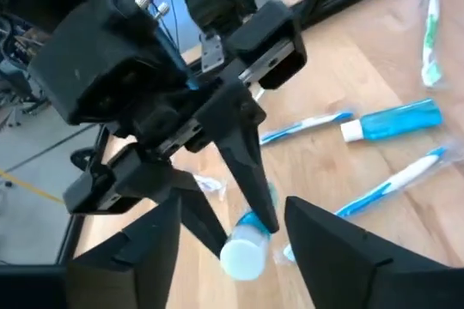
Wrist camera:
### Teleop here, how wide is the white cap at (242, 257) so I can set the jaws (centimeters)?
~2.2 centimeters

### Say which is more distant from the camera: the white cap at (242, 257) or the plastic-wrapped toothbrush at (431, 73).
the plastic-wrapped toothbrush

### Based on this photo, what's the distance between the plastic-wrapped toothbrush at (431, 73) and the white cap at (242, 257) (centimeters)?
~33.3 centimeters

